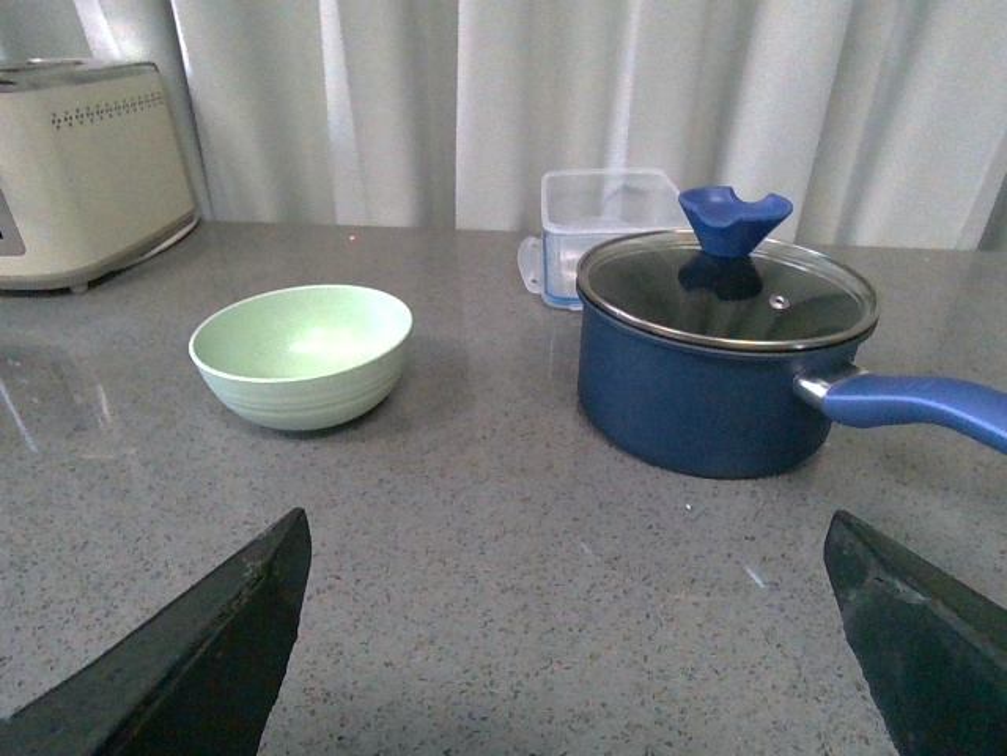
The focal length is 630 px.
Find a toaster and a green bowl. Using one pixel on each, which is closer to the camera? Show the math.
Toaster: pixel (96, 189), depth ≈ 56.2 cm
Green bowl: pixel (302, 358), depth ≈ 43.2 cm
Compare the depths: 43.2 < 56.2
Answer: green bowl
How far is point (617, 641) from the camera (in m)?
0.255
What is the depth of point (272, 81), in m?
0.681
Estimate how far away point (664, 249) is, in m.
0.392
